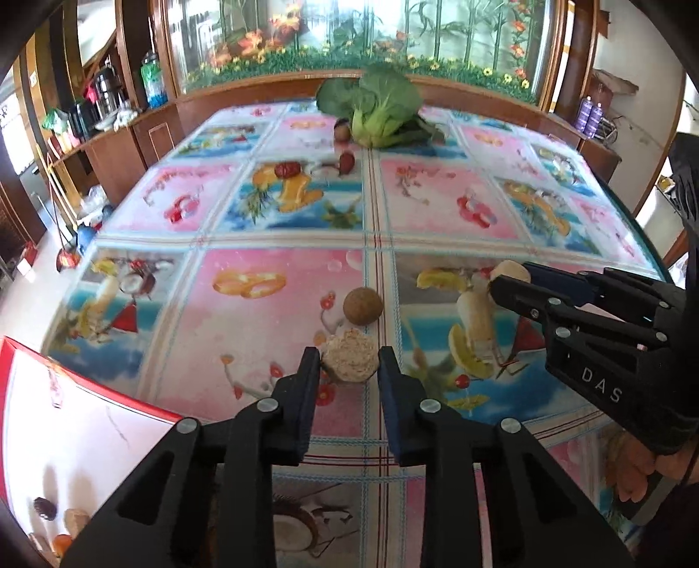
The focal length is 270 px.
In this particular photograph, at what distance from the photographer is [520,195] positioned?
257 millimetres

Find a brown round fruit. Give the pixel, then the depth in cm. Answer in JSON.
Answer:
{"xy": [362, 306], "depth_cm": 14.7}

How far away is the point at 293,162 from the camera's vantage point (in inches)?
9.84

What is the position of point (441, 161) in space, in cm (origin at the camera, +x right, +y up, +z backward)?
(11.6, 15.6, -28.8)

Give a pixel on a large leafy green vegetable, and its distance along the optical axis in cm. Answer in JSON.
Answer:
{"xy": [377, 107], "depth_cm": 26.0}

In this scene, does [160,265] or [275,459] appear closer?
[275,459]

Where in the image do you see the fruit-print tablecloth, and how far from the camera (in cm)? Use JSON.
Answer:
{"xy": [437, 209], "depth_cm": 22.6}

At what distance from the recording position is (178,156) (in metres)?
0.294

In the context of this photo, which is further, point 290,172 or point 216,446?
point 290,172

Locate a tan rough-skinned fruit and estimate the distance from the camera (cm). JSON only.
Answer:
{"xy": [349, 356], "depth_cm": 11.1}

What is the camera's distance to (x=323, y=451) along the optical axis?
114 mm

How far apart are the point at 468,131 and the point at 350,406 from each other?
0.432 meters

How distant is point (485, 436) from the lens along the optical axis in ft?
0.212

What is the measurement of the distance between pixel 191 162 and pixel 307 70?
3.052 feet

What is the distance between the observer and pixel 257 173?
263 mm

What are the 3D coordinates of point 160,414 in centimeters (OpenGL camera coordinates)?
(-8.4, -5.7, -8.9)

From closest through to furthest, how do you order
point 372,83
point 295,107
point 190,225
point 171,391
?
point 171,391, point 190,225, point 372,83, point 295,107

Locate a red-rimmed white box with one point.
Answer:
(65, 419)

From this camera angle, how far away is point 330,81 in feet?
0.810

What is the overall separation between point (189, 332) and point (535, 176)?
44.7 centimetres

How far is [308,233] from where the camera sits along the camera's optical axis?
0.203 metres

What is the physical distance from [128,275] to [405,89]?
1.144 feet
